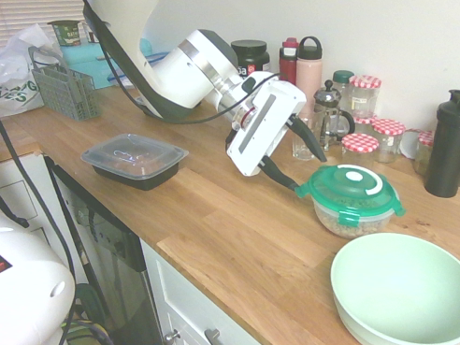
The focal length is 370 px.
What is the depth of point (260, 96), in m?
0.67
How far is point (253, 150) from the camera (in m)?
0.70
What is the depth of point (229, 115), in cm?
68.9
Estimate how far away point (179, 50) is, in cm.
62.0
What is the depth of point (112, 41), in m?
0.48
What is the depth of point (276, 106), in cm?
65.6
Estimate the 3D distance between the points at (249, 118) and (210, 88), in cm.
8.9
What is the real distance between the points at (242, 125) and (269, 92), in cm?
8.4
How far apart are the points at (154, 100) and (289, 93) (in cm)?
22.5
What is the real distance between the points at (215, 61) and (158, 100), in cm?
11.7
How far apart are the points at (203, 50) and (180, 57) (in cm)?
3.9
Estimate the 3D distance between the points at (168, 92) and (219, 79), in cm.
9.4
